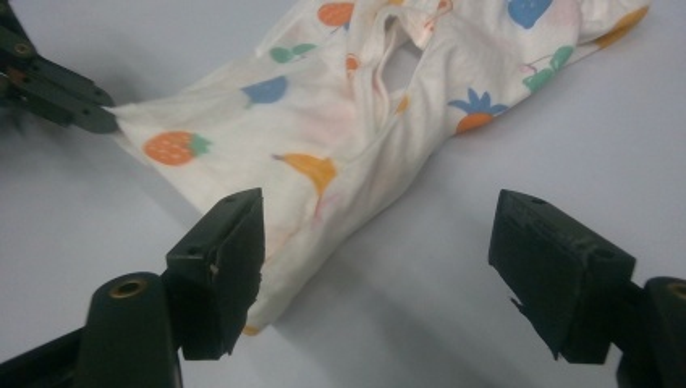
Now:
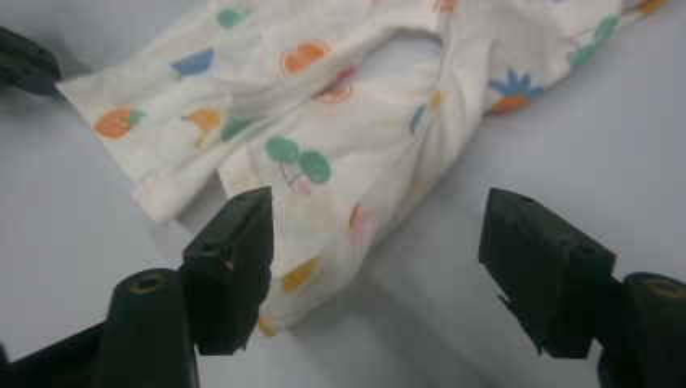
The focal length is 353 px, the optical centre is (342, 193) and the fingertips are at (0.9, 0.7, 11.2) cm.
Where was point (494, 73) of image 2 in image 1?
[456, 92]
